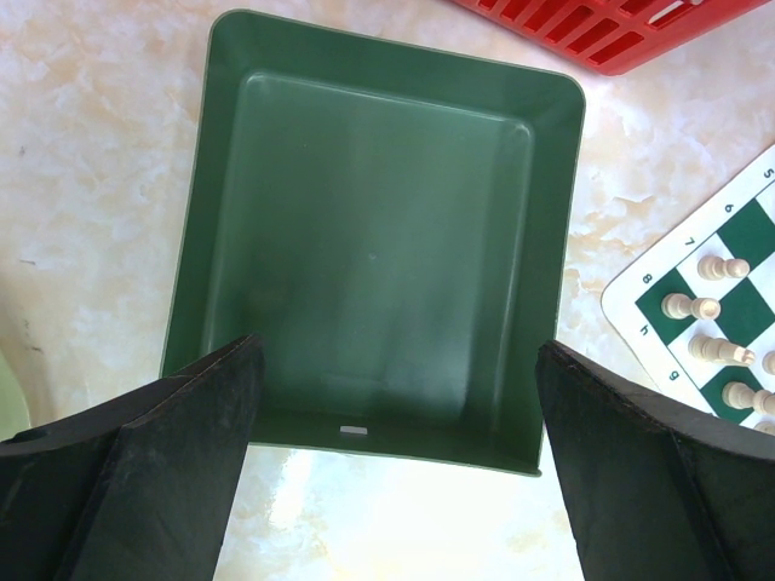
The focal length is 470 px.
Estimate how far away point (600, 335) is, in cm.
29.8
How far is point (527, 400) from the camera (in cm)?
25.2
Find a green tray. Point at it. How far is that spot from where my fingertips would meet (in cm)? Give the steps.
Where the fingertips would meet: pixel (396, 352), depth ≈ 14.9 cm
Green tray: pixel (362, 242), depth ≈ 28.0 cm
Forward = object depth - fingertip depth = 28.0 - 14.9 = 13.1 cm
Right of the fingertips ≈ -1.9 cm
Down from the fingertips ≈ -4.8 cm
Total distance = √(forward² + right² + down²) = √(13.1² + (-1.9)² + (-4.8)²) = 14.1 cm
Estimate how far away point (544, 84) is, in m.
0.243
